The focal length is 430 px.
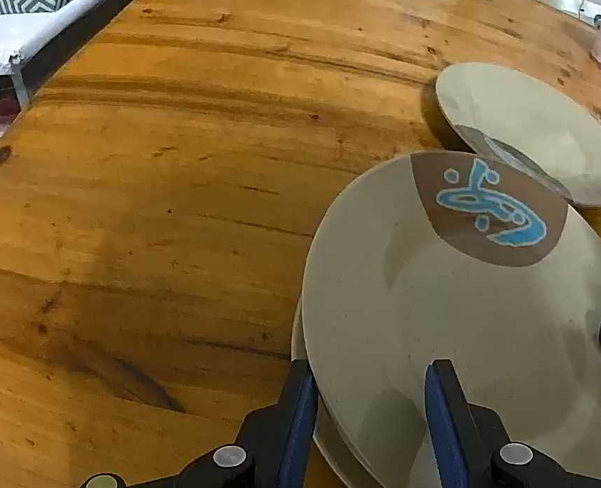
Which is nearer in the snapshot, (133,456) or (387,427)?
(387,427)

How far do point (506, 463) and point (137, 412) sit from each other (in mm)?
125

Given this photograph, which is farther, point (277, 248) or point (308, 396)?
point (277, 248)

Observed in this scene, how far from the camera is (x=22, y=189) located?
0.645 ft

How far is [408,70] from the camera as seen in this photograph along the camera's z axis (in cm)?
29.9

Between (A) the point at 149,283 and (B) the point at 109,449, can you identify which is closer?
(B) the point at 109,449

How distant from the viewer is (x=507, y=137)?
0.823ft

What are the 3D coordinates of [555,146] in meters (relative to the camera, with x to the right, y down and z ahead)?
(0.174, -0.071, 0.256)

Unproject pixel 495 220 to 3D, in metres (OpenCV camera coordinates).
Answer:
(0.081, -0.010, 0.167)

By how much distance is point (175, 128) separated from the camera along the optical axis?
23.2cm

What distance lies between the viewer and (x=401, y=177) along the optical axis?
163mm

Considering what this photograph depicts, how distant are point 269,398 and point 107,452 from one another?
0.212ft

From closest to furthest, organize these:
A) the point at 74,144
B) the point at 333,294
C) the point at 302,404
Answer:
the point at 302,404 < the point at 333,294 < the point at 74,144

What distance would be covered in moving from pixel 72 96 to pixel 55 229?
4.40 inches

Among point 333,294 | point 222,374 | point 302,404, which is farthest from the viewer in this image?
point 222,374

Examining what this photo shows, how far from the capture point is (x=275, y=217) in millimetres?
201

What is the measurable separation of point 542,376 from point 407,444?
0.066m

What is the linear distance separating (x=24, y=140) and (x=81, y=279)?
0.115 metres

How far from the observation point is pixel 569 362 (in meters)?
0.140

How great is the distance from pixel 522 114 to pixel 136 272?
0.269 m

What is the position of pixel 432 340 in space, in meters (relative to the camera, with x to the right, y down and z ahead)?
(0.044, 0.033, 0.138)

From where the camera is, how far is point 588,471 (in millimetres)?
108

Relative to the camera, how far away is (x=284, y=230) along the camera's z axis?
7.74 inches
